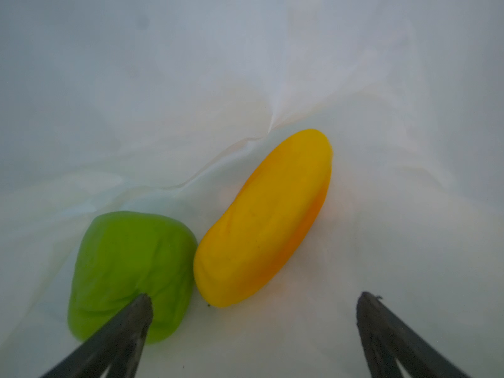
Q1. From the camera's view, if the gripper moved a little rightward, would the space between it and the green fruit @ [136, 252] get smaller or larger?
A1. larger

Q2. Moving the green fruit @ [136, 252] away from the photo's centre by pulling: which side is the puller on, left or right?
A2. left

